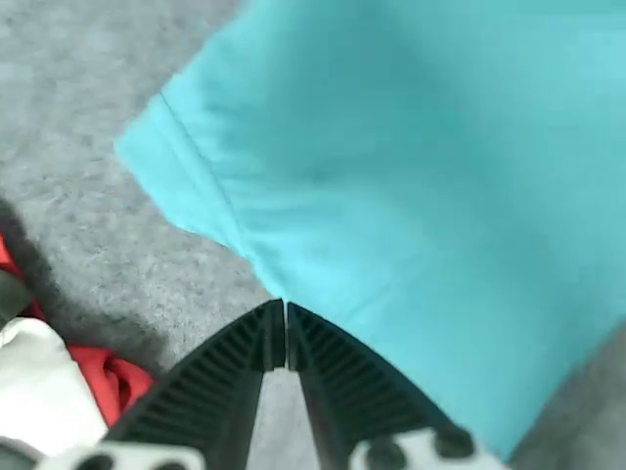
Prompt: Checking: how far is the spot at x=17, y=193 from my camera right now in centimeters? Just the number.
Response: 18.4

Prompt: Checking: how far is the spot at x=414, y=332 from my camera right now in centimeters? Just the number.
Response: 20.2

Prompt: Checking: how far is the spot at x=441, y=291 from my camera right now in centimeters? Just the number.
Response: 19.8

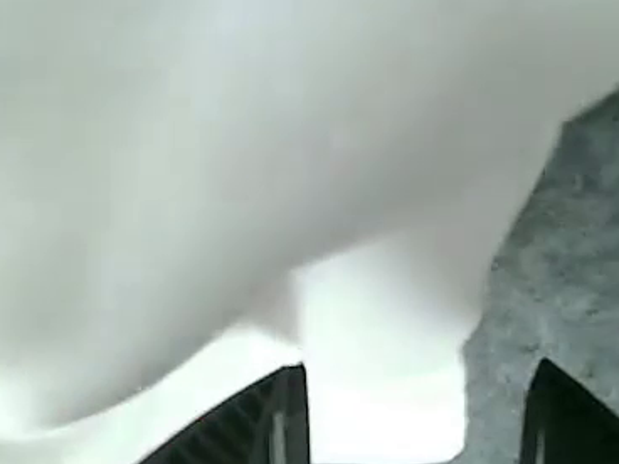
Prompt: Checking: how far is the spot at x=542, y=253 from my camera right now in centimeters? Just the number.
Response: 13.4

Prompt: Checking: how far is the spot at x=518, y=145 from my camera right now in centimeters? Just the number.
Response: 12.6

Prompt: Checking: how far is the spot at x=165, y=21 from my camera right now in centimeters? Just the number.
Response: 11.6

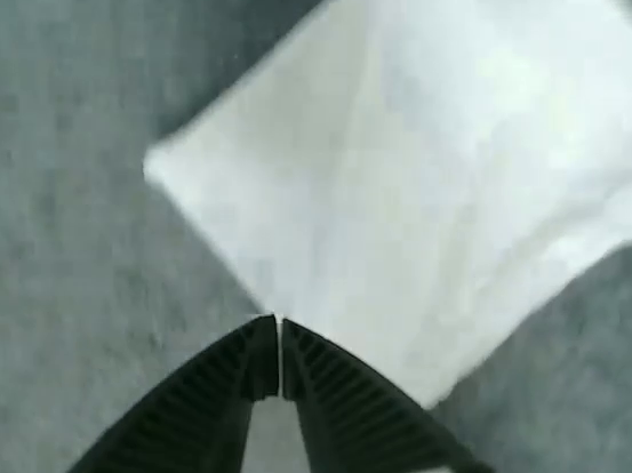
Prompt: Checking: how far is the spot at x=584, y=101 from my camera right now in centimeters? Just the number.
Response: 17.4

Prompt: Checking: how far is the spot at x=1, y=154 from my camera right now in centimeters? Just the number.
Response: 18.3

Prompt: Checking: how far is the spot at x=116, y=9 from my camera right now in centimeters? Just the number.
Response: 16.4

